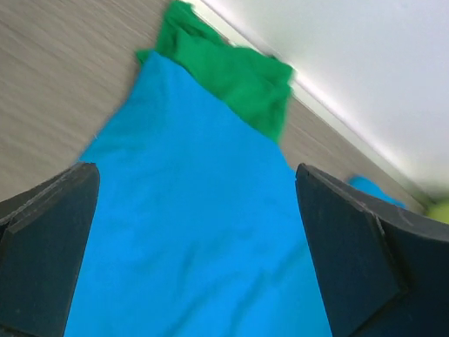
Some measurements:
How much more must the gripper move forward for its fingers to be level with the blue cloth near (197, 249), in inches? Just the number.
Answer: 3.0
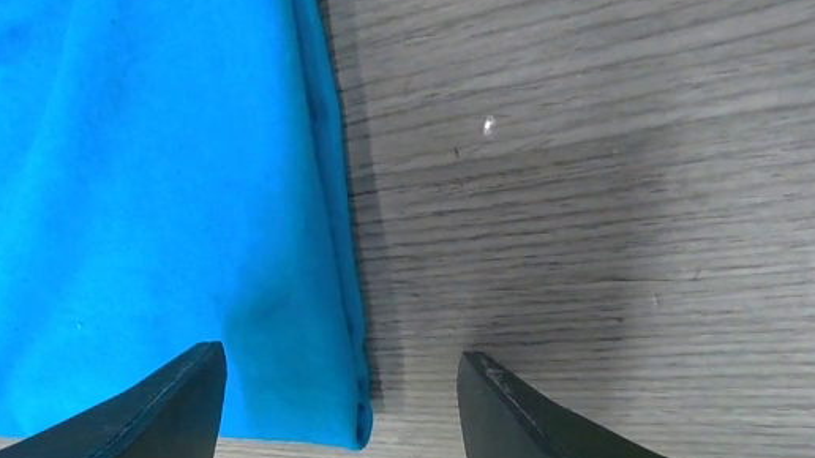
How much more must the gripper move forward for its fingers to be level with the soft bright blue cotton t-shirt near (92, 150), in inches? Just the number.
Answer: 1.7
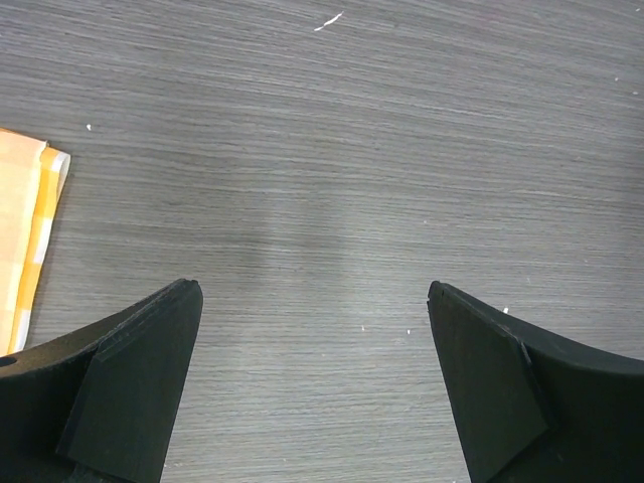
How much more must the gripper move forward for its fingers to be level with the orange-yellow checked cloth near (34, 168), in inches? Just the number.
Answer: 3.4
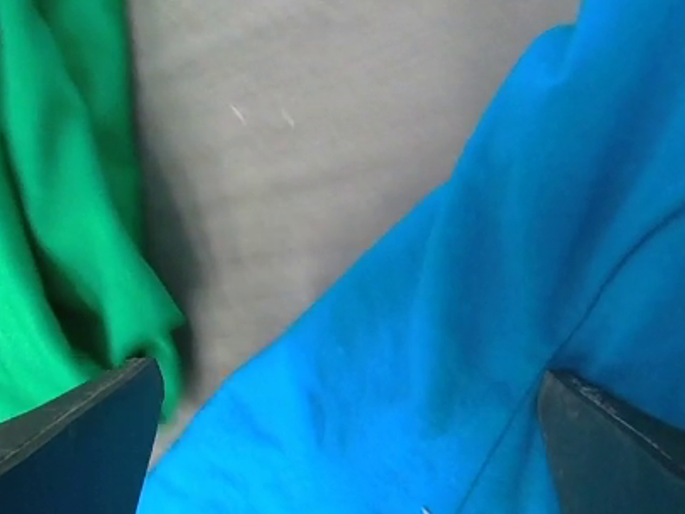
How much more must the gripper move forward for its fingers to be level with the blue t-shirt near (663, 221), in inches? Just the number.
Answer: 0.5
